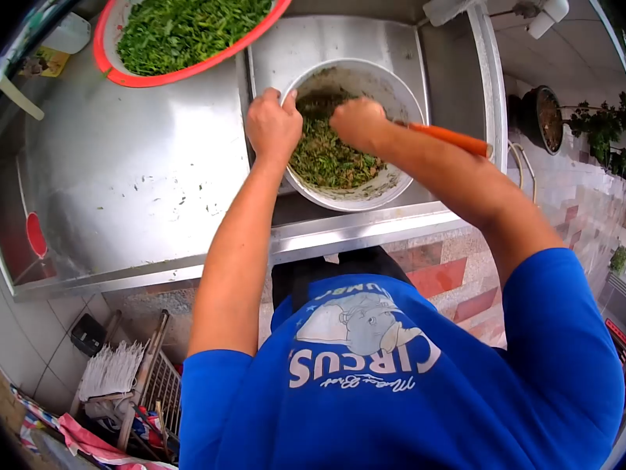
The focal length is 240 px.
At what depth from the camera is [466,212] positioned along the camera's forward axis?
0.245 meters

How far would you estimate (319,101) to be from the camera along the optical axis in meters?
0.632

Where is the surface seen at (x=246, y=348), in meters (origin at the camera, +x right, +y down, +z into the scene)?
(-0.077, 0.129, 0.247)

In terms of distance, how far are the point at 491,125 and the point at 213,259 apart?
2.334 ft

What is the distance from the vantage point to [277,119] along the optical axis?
1.077 feet

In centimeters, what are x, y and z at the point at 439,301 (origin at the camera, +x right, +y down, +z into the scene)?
(104.9, 55.0, 174.8)

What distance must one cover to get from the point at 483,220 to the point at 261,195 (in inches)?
11.26

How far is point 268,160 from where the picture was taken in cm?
34.0

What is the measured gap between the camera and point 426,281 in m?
1.608

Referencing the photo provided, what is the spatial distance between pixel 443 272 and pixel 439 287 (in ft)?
0.554

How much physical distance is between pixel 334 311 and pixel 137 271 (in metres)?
0.517

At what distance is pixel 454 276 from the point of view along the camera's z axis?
170.0 centimetres

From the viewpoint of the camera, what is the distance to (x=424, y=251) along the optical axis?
152.4 cm

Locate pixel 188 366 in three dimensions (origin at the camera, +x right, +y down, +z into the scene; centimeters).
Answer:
(-14.4, 14.8, 21.8)

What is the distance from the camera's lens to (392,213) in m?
0.522

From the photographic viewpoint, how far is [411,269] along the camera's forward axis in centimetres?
158.6

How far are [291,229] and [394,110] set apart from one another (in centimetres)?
36.1

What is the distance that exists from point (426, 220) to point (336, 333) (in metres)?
0.412
